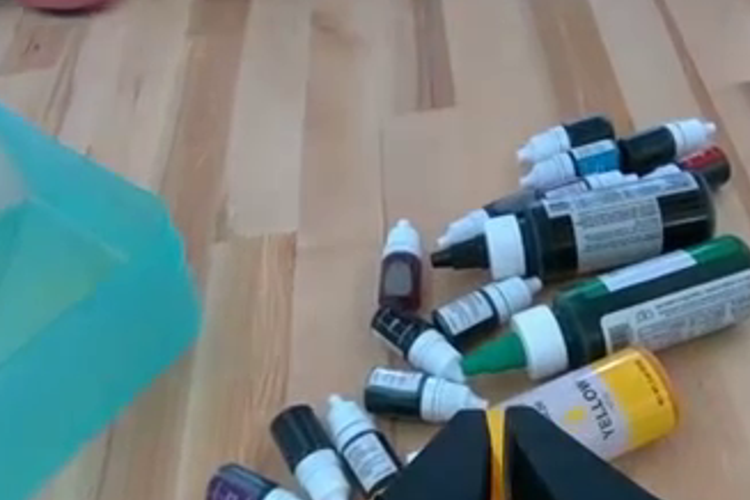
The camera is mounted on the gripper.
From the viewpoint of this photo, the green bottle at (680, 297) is 28 cm away.
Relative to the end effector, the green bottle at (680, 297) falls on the right.
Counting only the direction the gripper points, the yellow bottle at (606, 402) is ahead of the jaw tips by 14 cm.
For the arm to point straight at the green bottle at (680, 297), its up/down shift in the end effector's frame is 3 cm down.
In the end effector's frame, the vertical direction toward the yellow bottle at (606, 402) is down.
